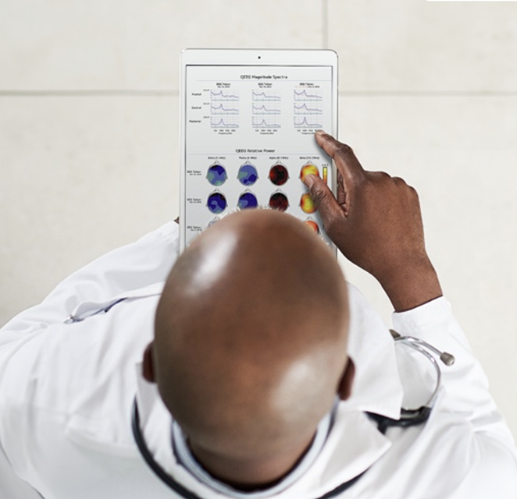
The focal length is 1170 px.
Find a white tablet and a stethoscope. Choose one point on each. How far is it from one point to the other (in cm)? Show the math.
White tablet: at (253, 133), depth ≈ 132.5 cm
Stethoscope: at (377, 418), depth ≈ 99.5 cm
Difference in the image plane ≈ 29.5 cm
Depth difference = 132.5 − 99.5 = 33.0 cm
Total distance = √(difference in the image plane² + depth difference²) = √(29.5² + 33.0²) = 44.3 cm
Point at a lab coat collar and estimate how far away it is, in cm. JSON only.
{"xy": [347, 416], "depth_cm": 94.9}
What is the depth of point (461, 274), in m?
1.776
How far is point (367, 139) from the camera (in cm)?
178.0
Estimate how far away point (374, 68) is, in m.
1.792
